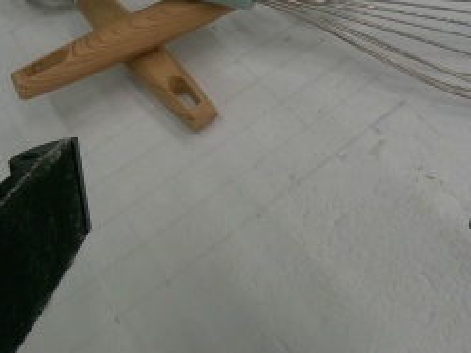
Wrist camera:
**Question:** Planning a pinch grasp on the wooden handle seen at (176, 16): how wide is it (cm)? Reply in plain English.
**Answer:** Probably around 1.8 centimetres.

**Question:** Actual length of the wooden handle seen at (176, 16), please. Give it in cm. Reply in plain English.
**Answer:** Around 9.9 centimetres long.

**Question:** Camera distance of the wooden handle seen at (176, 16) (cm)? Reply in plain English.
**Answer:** Roughly 20.6 centimetres.

